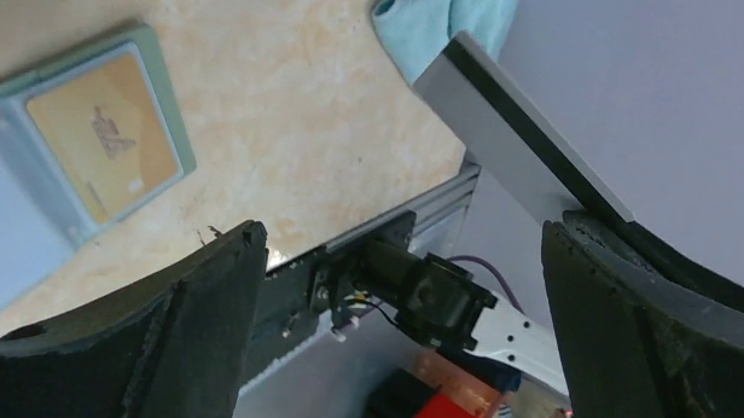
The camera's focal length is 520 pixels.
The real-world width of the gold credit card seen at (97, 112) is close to 54 millimeters.
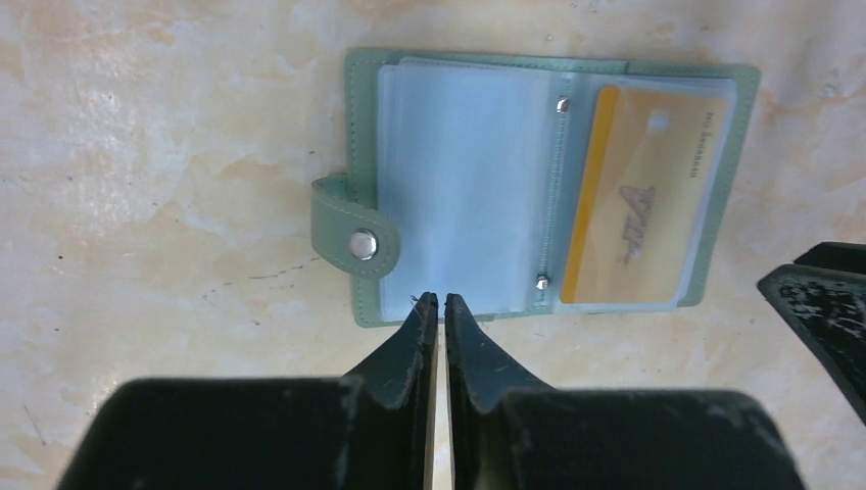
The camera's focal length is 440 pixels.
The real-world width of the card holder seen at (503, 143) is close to 105 millimeters.
